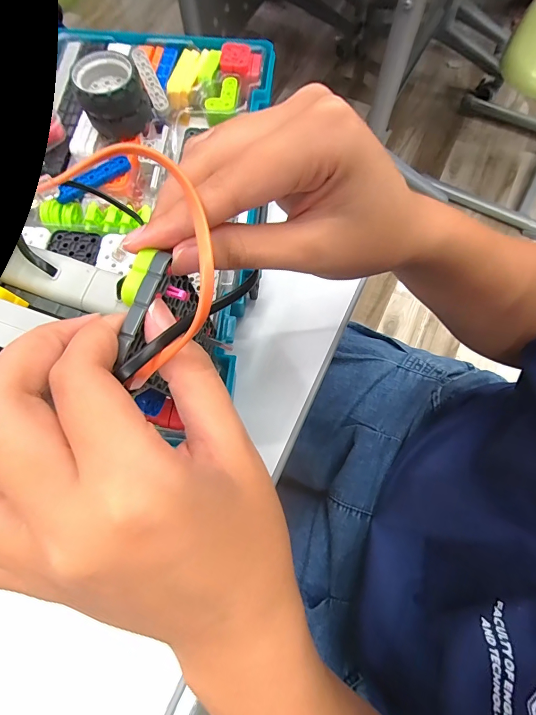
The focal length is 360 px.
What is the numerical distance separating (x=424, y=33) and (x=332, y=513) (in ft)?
4.276

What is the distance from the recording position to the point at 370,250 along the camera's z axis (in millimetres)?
161

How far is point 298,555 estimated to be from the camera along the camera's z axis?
14.69 inches

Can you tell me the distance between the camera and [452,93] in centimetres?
121.4

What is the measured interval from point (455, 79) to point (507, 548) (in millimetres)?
1528

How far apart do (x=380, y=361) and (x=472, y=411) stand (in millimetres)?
114

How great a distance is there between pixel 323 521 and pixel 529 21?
3.564ft

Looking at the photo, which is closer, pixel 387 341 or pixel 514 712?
pixel 514 712

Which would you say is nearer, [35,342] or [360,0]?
[35,342]

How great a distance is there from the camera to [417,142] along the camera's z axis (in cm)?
118.5

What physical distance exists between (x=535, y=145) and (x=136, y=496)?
4.740ft

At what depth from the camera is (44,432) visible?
0.320 feet

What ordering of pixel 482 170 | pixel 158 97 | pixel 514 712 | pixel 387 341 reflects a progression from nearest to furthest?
1. pixel 514 712
2. pixel 158 97
3. pixel 387 341
4. pixel 482 170

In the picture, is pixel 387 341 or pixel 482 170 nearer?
pixel 387 341

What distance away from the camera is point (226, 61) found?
0.310m

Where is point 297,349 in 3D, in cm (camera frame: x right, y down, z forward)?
(2.2, -0.6, 27.5)

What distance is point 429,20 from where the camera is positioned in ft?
3.243

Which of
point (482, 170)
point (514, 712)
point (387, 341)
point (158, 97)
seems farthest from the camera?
point (482, 170)

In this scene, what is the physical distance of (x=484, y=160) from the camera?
1059 mm

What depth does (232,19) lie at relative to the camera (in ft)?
3.279

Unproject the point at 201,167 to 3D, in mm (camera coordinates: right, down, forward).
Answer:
(-25, -73, 139)

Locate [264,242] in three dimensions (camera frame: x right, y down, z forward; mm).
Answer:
(-1, -46, 146)

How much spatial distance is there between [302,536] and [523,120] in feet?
4.434
